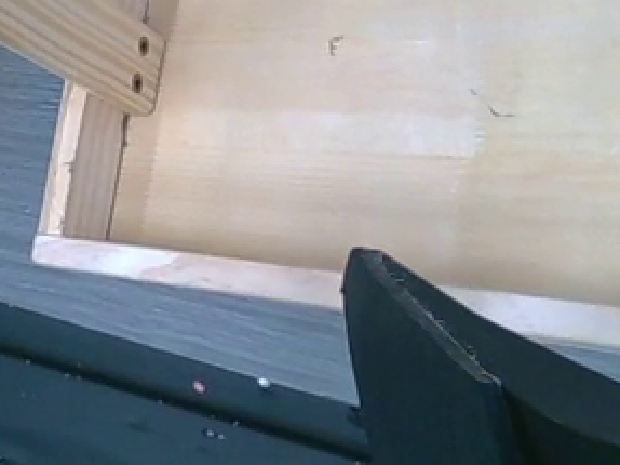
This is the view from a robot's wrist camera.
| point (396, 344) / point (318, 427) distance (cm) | 33.0 |
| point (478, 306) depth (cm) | 36.6 |
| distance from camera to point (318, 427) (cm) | 44.2 |
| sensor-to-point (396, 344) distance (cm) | 12.2 |
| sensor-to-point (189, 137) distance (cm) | 47.1 |
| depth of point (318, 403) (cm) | 44.4 |
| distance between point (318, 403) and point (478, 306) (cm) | 11.6 |
